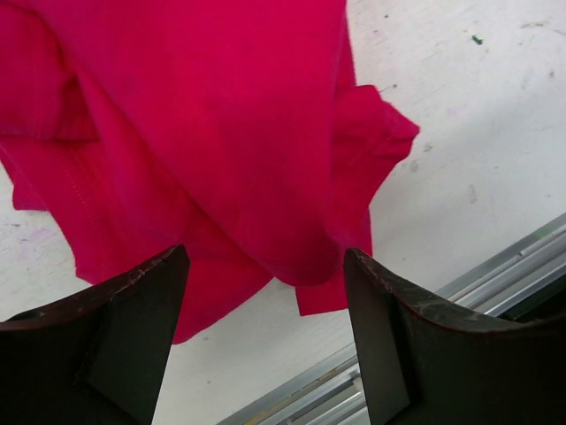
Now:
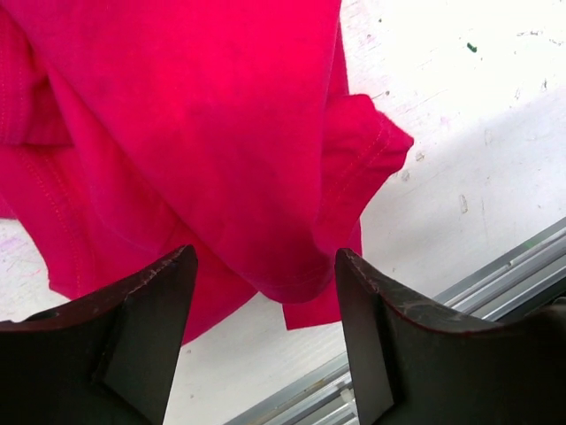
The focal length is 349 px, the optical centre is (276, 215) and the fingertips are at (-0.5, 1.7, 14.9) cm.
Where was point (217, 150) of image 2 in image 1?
[233, 141]
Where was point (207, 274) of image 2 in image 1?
[225, 259]
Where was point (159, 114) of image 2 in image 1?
[179, 109]
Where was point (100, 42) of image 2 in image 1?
[125, 41]
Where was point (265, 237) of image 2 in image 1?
[278, 221]
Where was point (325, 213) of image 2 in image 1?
[335, 201]
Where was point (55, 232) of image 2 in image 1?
[81, 222]
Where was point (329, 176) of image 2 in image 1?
[338, 165]
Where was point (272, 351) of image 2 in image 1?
[286, 338]
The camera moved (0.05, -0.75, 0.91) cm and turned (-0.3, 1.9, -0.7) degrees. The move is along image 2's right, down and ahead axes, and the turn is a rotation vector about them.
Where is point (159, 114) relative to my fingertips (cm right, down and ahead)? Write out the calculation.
Same point in image 1: (179, 109)
Lens distortion: small, but the shift is too small to rely on once the turn is undone
Estimated depth ≈ 14.8 cm
Right of the camera = (x - centre x) * depth / focal length = (159 - 276) * 14.8 / 349 = -5.0 cm
Down from the camera = (y - centre y) * depth / focal length = (114 - 215) * 14.8 / 349 = -4.3 cm
From the fingertips = (right, down, depth) - fingertips = (-5.0, -4.3, 14.8) - (-0.5, 1.7, 14.9) = (-4.5, -6.0, -0.1) cm
Is that point where the fingertips would close? no
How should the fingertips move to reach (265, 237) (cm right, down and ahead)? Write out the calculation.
Same point in image 1: (278, 221)
Lens distortion: small
Corrected for the turn = (278, 221) rotated by (0.3, -1.9, 0.7) degrees = (266, 219)
Parallax in y = 219 - 237 = -18 px
Pixels from centre = 219 - 215 = 4 px
Depth = (focal length * move down - pixels from centre * move ahead) / parallax = (349 * (-0.75) - 4 * 0.91) / (-18) = (-261.75 - 3.64) / (-18) = -265.39 / (-18) = 14.7 cm
Right of the camera = (x - centre x) * depth / focal length = (265 - 276) * 14.7 / 349 = -0.5 cm
Down from the camera = (y - centre y) * depth / focal length = (237 - 215) * 14.7 / 349 = 0.9 cm
From the fingertips = (right, down, depth) - fingertips = (-0.5, 0.9, 14.7) - (-0.5, 1.7, 14.9) = (0.0, -0.8, -0.2) cm
Is that point where the fingertips would close? yes
